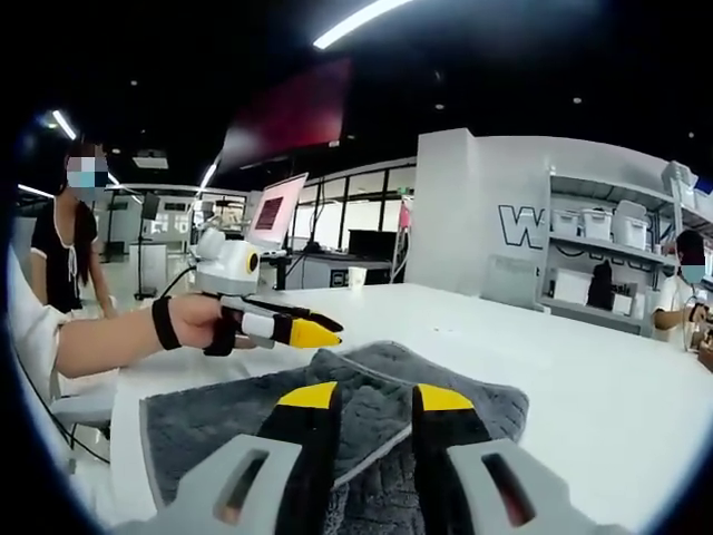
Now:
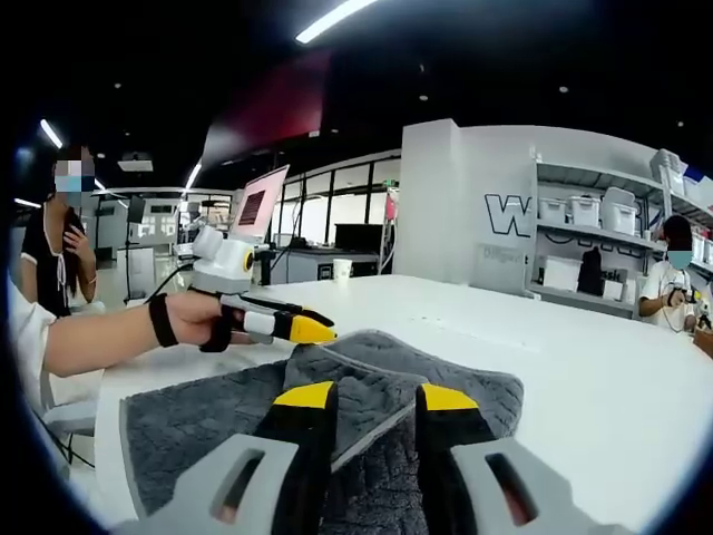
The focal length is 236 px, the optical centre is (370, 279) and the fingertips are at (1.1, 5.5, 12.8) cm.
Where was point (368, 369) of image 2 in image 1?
[384, 378]
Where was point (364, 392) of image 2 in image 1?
[382, 401]
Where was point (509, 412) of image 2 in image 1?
[513, 424]
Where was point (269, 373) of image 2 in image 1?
[288, 379]
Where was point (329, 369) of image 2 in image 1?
[346, 378]
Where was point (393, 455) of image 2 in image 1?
[407, 459]
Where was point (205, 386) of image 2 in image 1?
[226, 389]
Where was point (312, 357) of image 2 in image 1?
[330, 365]
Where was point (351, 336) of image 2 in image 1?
[368, 346]
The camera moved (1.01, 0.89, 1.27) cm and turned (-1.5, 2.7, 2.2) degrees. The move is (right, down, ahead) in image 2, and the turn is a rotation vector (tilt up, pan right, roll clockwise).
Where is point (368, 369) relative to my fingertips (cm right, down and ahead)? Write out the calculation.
Match in image 1: (384, 378)
Lens distortion: small
Corrected for the turn = (384, 378) rotated by (1.5, -2.7, -2.2) degrees = (376, 370)
Parallax in x = 376 - 368 = 8 px, too small to triangulate
Depth: about 20.0 cm
Right of the camera: about -0.2 cm
Down from the camera: about 8.1 cm
Offset = (right, down, depth) - fingertips = (-0.2, 8.1, 20.0) - (1.1, 5.5, 12.8) = (-1.3, 2.6, 7.2) cm
If I closed now, would that point be between the fingertips? no
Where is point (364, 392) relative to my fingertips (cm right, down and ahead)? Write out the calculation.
Match in image 1: (382, 401)
Lens distortion: too large to triangulate
Depth: about 16.8 cm
Right of the camera: about -0.4 cm
Down from the camera: about 8.9 cm
Offset = (right, down, depth) - fingertips = (-0.4, 8.9, 16.8) - (1.1, 5.5, 12.8) = (-1.5, 3.4, 4.0) cm
If I closed now, would that point be between the fingertips? no
